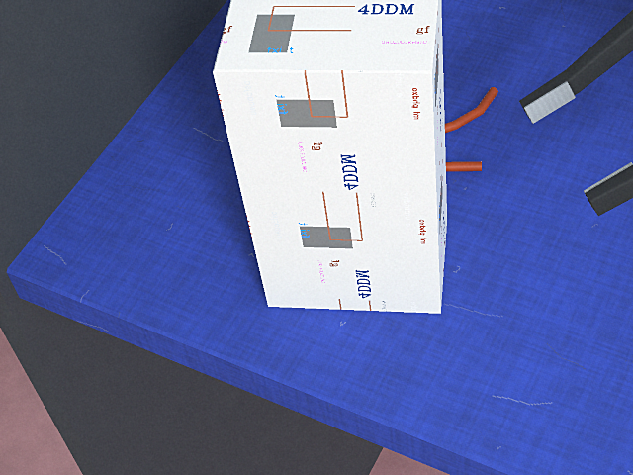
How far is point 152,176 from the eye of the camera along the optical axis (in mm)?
727

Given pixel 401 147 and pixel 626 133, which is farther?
pixel 626 133

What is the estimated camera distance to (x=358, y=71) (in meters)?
0.503

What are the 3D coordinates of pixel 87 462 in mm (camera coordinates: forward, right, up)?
(866, -172, -169)

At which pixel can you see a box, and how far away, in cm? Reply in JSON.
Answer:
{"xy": [339, 148], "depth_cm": 54.3}

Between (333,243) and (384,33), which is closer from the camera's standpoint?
(384,33)

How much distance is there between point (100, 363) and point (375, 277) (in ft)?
0.942

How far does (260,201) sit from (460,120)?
0.192 m

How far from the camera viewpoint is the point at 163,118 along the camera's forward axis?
2.490ft

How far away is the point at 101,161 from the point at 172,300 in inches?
4.98

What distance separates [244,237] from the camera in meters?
0.687

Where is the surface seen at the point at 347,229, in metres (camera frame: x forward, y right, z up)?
(0.589, 0.016, 0.004)

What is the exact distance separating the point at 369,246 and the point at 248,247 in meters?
0.108

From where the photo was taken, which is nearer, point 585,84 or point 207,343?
point 585,84

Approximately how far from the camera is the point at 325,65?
19.96 inches

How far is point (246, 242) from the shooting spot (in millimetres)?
685

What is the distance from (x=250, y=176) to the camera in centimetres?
56.6

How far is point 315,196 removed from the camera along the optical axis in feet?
1.877
